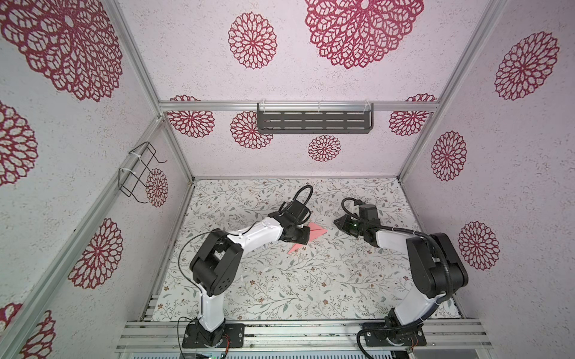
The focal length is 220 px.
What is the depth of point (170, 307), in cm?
81.9
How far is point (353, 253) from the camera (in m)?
0.955
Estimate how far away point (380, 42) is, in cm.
78.8
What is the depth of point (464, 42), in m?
0.790
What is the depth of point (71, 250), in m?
0.552
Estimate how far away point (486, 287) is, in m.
0.758
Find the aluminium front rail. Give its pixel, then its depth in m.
(146, 336), 0.766 m
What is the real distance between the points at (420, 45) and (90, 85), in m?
1.076
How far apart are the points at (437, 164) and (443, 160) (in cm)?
4.4
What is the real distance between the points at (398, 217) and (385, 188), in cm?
18.8
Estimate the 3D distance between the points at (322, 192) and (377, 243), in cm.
51.0
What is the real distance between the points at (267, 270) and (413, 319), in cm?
51.8
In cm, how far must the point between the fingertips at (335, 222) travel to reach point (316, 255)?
17.0
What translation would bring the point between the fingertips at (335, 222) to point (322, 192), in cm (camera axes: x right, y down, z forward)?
-2.9, -13.5, 19.2
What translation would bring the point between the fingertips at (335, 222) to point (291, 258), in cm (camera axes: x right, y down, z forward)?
-19.5, 14.9, -4.8
